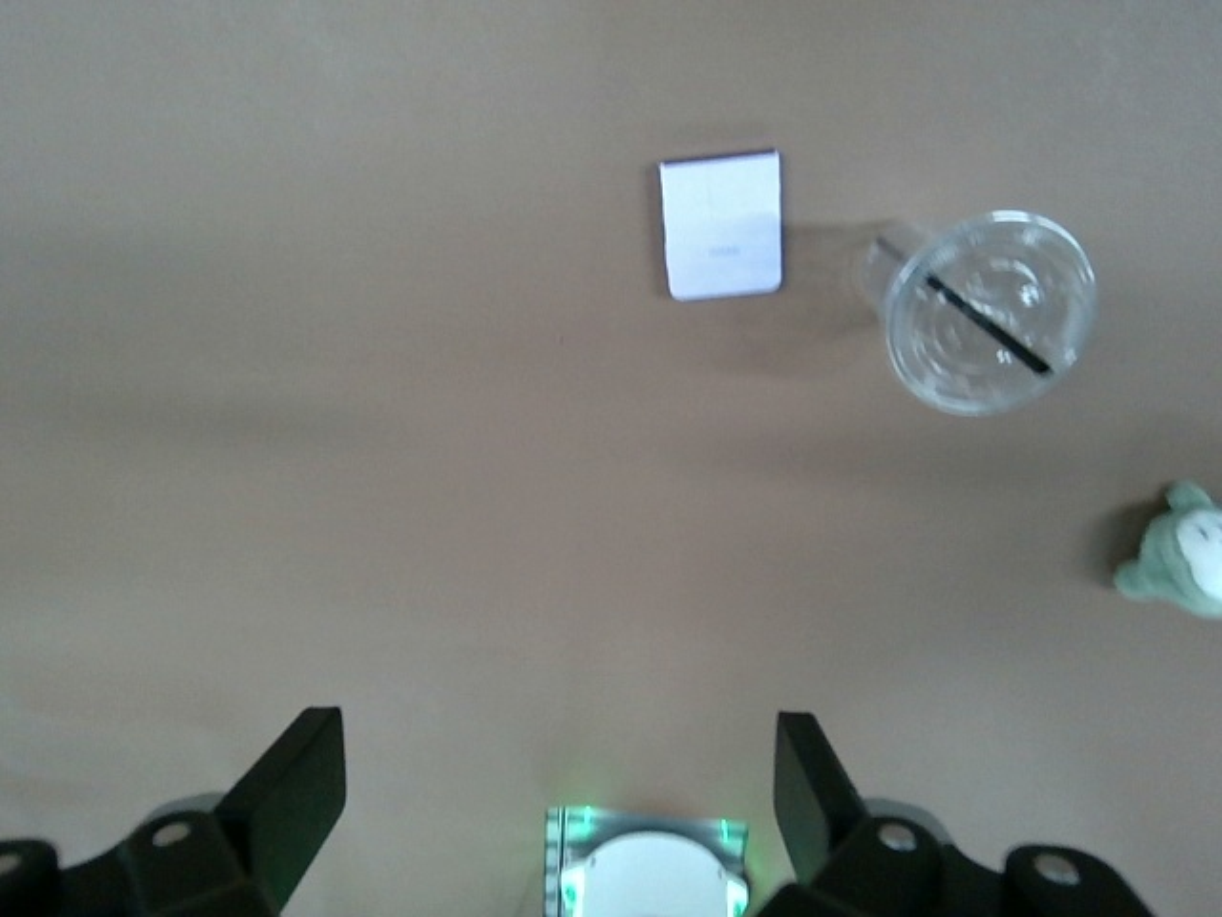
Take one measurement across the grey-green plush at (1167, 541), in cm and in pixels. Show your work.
Actual size: about 8.2 cm
Opposite edges: (1167, 491), (1167, 602)
Apparent size = 602 - 491 = 111 px
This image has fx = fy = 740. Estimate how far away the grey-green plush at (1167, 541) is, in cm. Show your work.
Distance from the camera = focal length * actual size / apparent size = 740 * 8.2 / 111 = 54.7 cm
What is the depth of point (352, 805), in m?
0.735
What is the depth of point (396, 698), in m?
0.672
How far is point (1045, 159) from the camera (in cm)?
45.7
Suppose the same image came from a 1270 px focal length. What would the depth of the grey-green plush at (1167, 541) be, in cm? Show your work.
Distance from the camera = focal length * actual size / apparent size = 1270 * 8.2 / 111 = 93.8 cm
